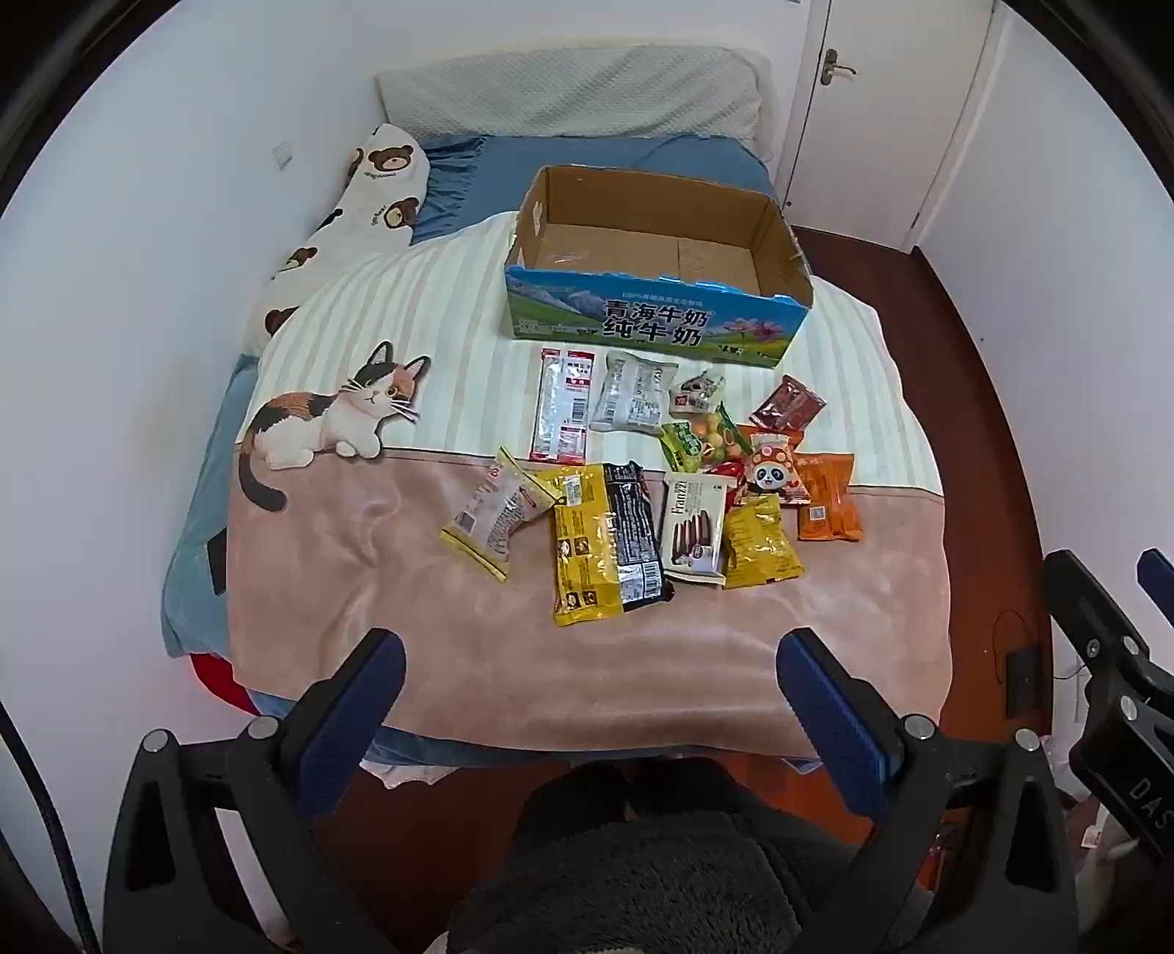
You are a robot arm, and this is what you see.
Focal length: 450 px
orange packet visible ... 1
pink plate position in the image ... no pink plate in view
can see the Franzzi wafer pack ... 1
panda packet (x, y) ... column 771, row 470
